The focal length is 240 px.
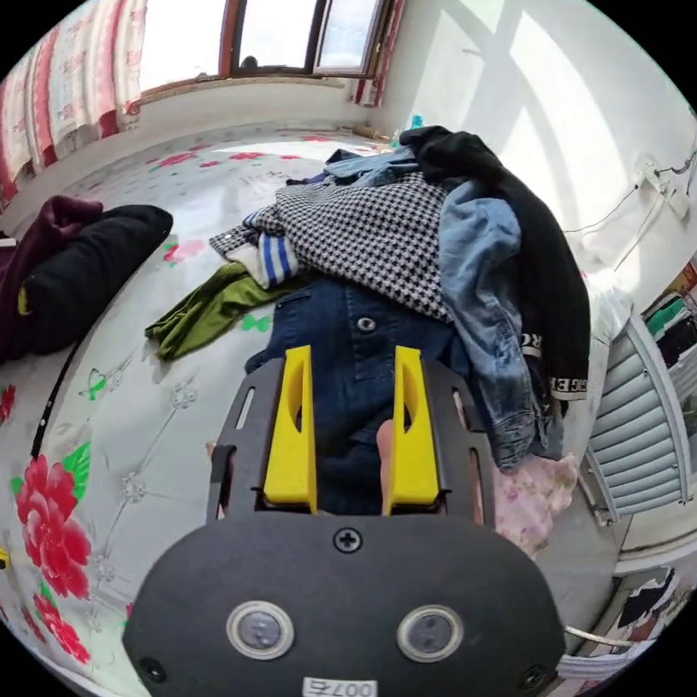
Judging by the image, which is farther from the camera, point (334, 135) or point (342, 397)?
point (334, 135)

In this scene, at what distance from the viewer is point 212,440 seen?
207mm

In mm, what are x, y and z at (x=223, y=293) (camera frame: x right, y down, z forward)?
(-170, -76, 296)

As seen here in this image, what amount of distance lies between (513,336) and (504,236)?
114mm

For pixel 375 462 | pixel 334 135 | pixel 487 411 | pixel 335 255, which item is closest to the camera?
pixel 375 462

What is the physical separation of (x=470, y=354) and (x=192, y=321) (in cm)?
34.2

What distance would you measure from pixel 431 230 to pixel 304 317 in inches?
8.09

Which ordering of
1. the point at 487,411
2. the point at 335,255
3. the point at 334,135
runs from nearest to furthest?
the point at 487,411 < the point at 335,255 < the point at 334,135

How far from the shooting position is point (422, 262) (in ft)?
0.922

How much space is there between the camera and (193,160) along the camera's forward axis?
700mm

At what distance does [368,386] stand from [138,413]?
262mm

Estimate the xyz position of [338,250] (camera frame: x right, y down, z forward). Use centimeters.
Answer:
(-1.3, -13.3, 30.9)

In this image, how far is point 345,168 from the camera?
1.685 feet

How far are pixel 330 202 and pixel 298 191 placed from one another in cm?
11.9

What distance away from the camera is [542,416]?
0.235 metres

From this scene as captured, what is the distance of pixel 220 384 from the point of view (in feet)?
0.805

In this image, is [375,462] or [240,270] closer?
[375,462]

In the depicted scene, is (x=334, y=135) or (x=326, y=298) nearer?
(x=326, y=298)

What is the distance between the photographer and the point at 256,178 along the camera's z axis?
0.589 meters

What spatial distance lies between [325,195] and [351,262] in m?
0.224

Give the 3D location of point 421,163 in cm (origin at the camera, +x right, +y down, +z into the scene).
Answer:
(13.3, -32.4, 34.1)

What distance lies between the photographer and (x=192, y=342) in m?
0.263

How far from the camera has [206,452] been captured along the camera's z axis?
201 millimetres
